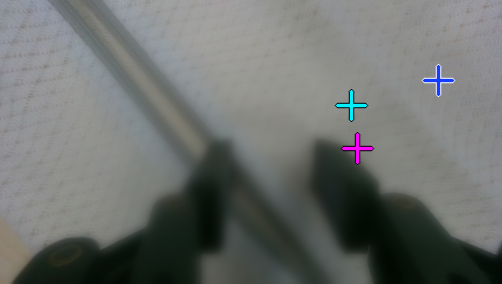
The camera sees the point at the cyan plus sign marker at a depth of 11.9 centimetres.
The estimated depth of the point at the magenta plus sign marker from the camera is 11.8 centimetres.
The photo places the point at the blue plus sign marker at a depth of 11.9 centimetres.
